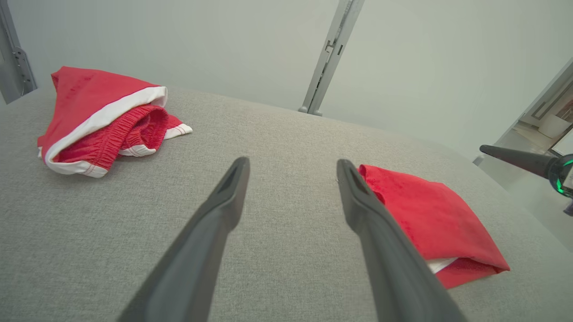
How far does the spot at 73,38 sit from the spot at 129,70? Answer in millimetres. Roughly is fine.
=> 177 millimetres.
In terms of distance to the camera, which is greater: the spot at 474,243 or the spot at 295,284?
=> The spot at 474,243.
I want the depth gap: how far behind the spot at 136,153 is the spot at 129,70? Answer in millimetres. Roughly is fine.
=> 474 millimetres.
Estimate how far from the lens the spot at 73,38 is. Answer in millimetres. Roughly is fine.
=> 649 millimetres.
